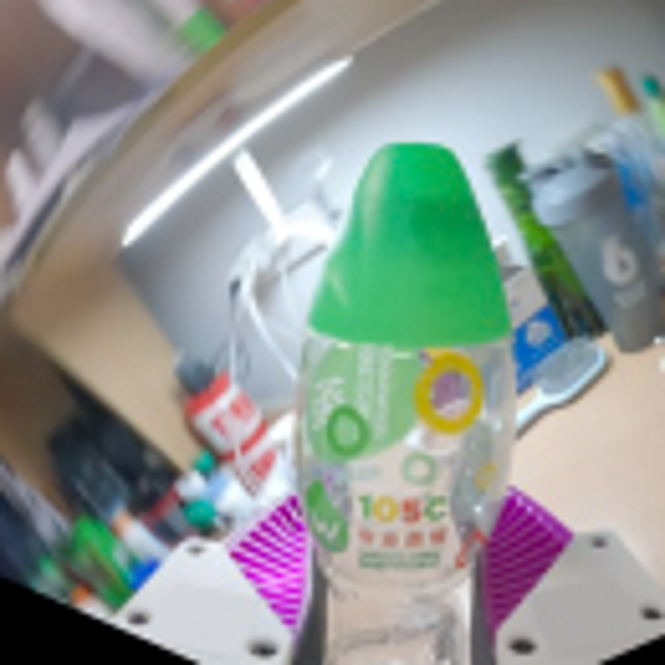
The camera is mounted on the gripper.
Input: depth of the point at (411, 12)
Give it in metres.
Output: Around 0.428 m.
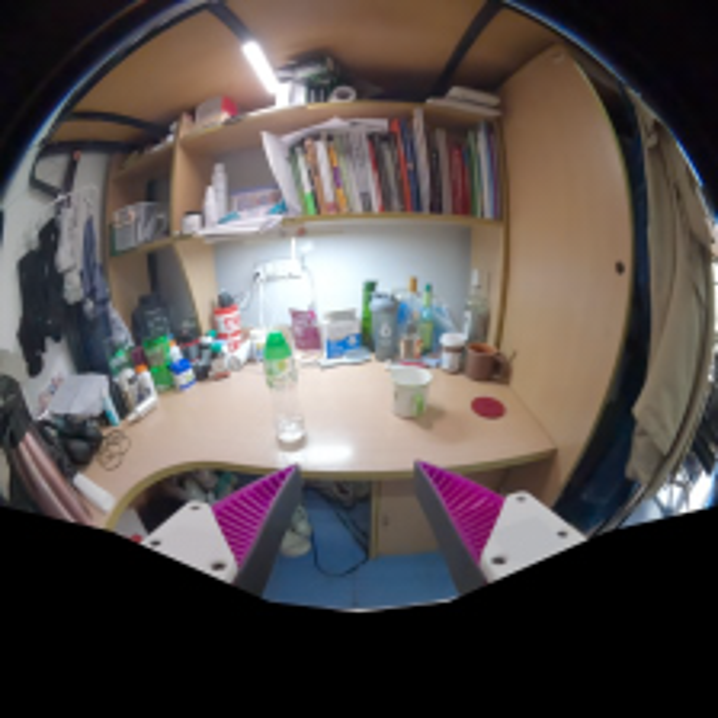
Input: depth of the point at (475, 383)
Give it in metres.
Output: Around 0.774 m.
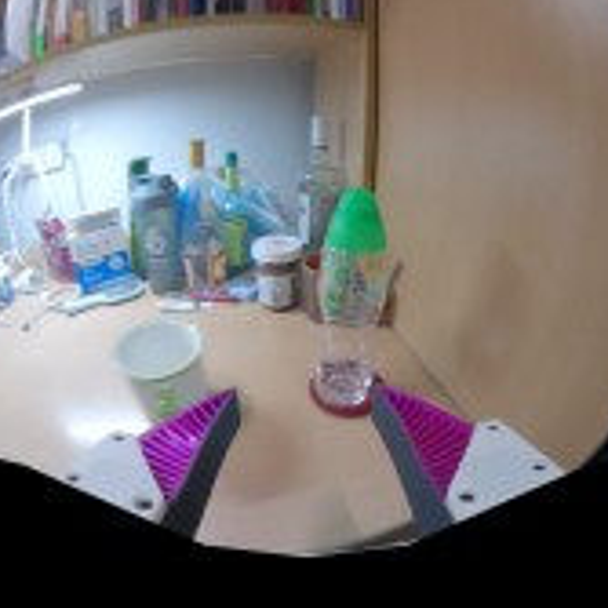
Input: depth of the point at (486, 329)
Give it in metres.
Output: Around 0.292 m.
